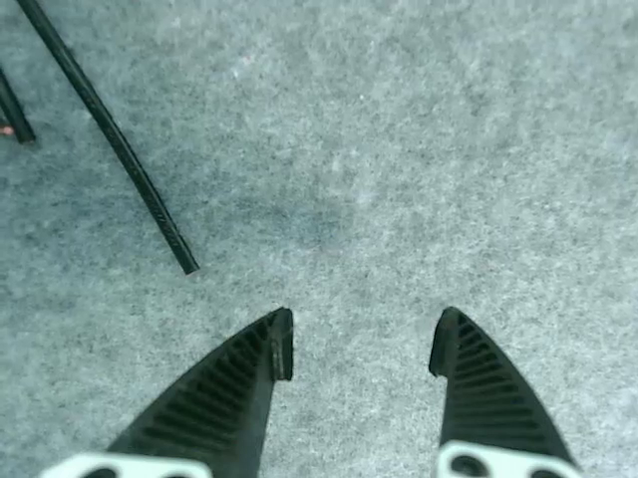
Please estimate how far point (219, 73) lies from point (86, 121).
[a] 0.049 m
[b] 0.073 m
[a] 0.049 m
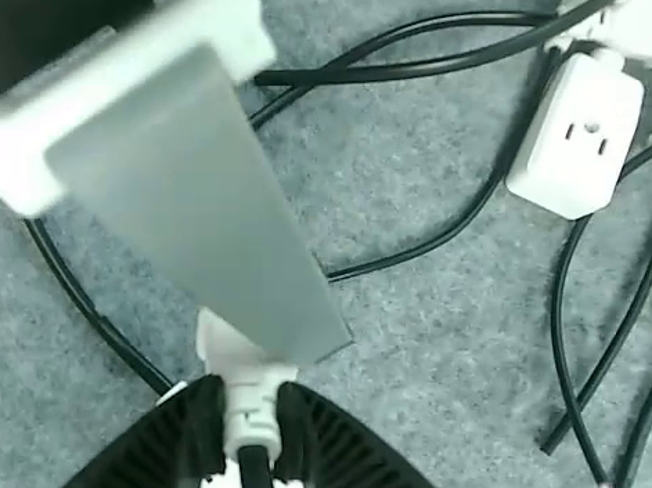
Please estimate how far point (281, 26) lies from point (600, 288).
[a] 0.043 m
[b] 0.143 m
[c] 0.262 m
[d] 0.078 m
[b] 0.143 m
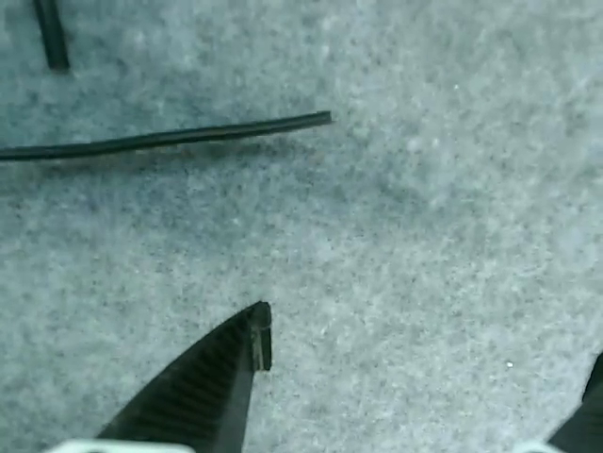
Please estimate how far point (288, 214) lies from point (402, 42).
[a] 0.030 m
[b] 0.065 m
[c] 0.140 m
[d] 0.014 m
[b] 0.065 m
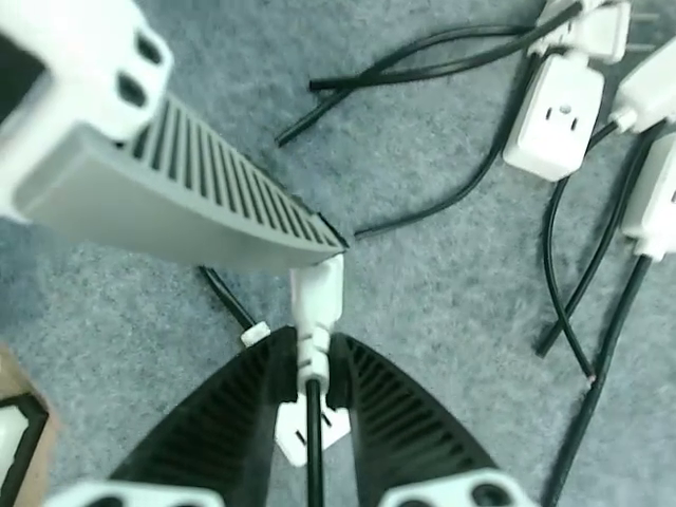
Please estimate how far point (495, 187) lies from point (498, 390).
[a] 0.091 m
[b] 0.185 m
[a] 0.091 m
